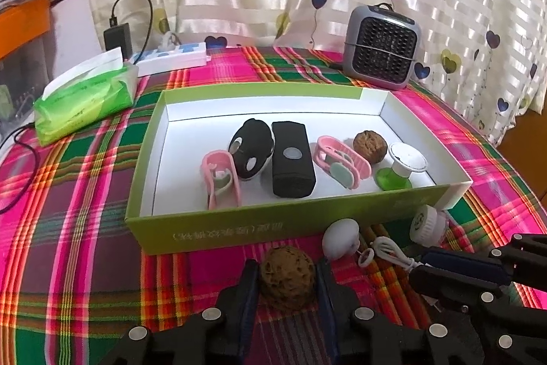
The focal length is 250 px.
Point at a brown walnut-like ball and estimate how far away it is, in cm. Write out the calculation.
Location: (286, 280)
Opposite edges: (260, 280), (314, 278)
Span in pixels = √((314 - 260)² + (280 - 278)²) = 54 px
True span ≈ 2.4 cm
Distance from the camera = focal length · true span / span in pixels = 250 · 2.4 / 54 = 11.1 cm
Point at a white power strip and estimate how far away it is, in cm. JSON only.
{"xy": [174, 57], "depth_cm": 30.7}
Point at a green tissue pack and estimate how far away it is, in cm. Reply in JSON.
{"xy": [85, 100], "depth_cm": 19.0}
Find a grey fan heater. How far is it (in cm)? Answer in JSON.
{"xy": [385, 45], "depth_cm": 30.1}
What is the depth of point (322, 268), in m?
0.109
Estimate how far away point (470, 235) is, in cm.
16.8
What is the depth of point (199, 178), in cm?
17.1
